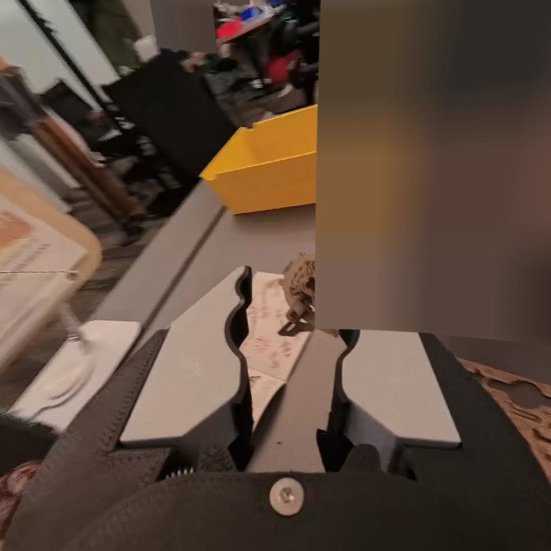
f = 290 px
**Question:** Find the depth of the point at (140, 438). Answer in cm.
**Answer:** About 6.3 centimeters from the camera.

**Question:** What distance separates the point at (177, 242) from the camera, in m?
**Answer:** It's about 0.672 meters away.

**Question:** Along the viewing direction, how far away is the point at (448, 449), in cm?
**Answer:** Maybe 5.6 centimeters.

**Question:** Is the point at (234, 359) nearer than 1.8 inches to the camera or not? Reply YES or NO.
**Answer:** NO.

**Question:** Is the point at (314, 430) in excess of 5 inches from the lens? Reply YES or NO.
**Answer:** YES.

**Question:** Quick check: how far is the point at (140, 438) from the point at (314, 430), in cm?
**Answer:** approx 25.4 centimeters

